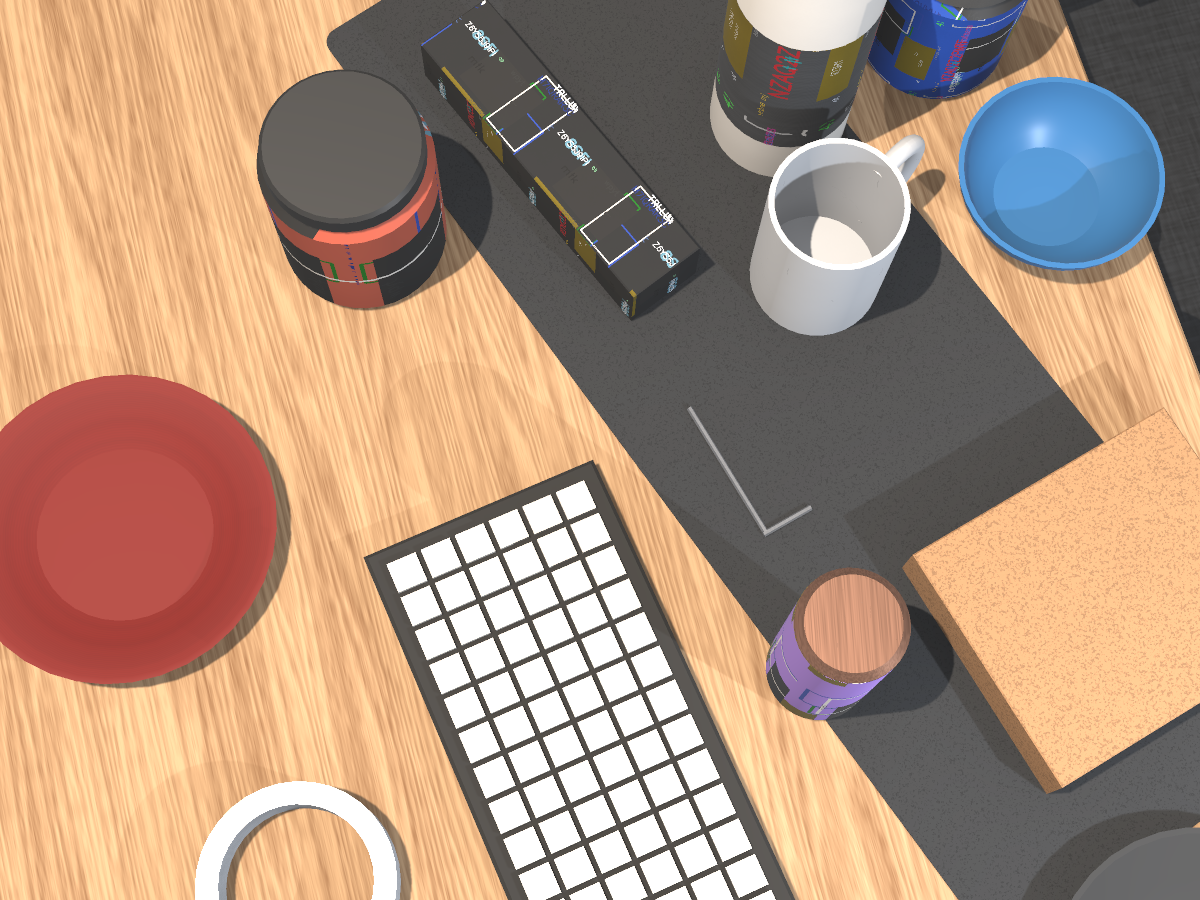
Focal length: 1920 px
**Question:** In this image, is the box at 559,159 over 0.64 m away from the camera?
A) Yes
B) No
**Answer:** A) Yes

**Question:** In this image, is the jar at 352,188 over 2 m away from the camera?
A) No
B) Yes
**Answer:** A) No

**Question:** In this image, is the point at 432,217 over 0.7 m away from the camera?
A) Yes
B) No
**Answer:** A) Yes

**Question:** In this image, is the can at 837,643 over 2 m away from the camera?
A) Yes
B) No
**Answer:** B) No

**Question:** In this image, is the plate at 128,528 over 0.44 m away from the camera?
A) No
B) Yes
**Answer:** B) Yes

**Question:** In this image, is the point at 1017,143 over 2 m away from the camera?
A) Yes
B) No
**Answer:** B) No

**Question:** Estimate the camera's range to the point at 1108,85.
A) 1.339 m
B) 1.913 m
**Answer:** B) 1.913 m

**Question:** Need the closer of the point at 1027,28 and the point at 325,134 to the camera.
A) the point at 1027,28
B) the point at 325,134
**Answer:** B) the point at 325,134

